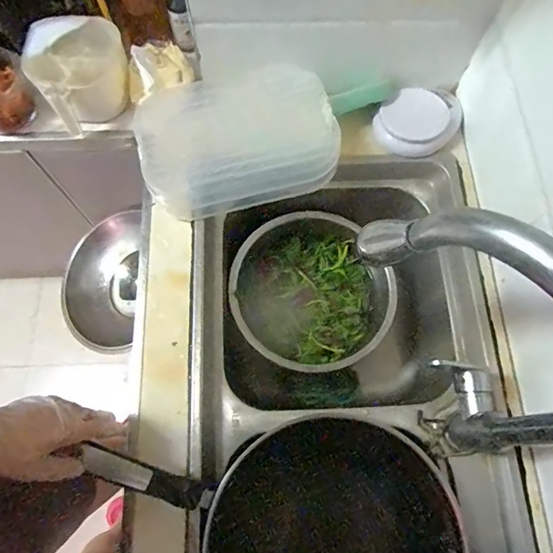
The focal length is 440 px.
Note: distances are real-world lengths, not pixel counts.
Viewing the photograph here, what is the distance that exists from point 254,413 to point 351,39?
1.876 feet

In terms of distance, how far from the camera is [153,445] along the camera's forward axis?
590mm

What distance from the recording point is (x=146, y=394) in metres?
0.607

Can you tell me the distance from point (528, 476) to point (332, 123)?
556 millimetres

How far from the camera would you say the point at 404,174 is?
28.95 inches

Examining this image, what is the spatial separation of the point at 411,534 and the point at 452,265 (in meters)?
0.372

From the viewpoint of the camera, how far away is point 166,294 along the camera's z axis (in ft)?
2.155

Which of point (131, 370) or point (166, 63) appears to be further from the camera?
point (166, 63)

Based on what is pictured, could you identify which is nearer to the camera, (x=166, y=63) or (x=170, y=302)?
(x=170, y=302)

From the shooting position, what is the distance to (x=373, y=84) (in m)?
0.700

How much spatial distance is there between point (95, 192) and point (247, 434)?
102.6cm

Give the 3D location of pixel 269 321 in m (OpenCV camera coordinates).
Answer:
(-0.012, 0.077, 0.764)

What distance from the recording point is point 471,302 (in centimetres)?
64.6

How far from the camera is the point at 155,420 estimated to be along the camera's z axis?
0.595m

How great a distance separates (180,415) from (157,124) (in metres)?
0.442

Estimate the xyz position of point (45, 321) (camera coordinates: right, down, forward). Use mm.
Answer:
(-730, 144, 1403)

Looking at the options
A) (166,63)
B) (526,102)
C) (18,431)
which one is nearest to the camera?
(18,431)

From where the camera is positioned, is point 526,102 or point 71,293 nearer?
point 526,102

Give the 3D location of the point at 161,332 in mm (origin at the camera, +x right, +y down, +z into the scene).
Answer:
(-165, 80, 634)

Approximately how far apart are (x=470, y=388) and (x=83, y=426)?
1.509 ft

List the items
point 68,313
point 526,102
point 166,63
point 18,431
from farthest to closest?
point 68,313, point 166,63, point 526,102, point 18,431

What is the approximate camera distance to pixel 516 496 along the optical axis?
0.573 meters

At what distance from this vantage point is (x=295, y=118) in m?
0.677
